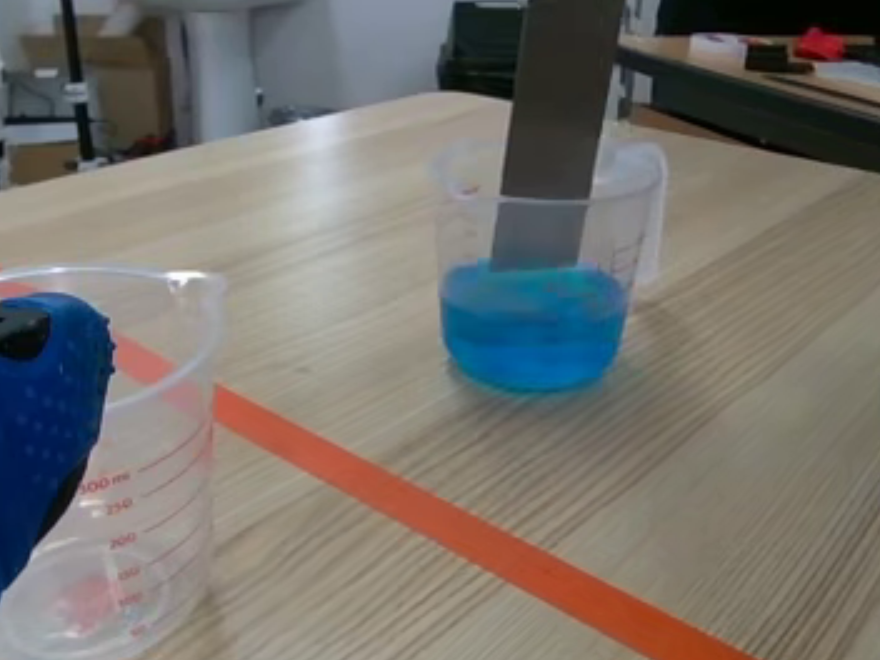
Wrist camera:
What's the range from the camera to the blue solution at 523,331?
Maybe 38.3 cm.
Check whether the blue solution at 523,331 measures more than 3.3 cm from side to side.
Yep
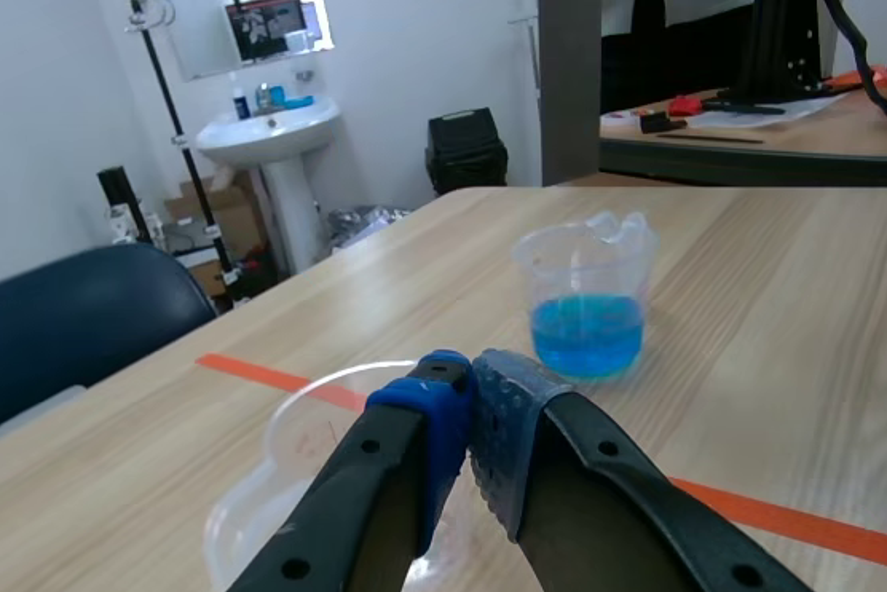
What's the range from the camera to the blue solution at 587,335?
Maybe 40.7 cm.
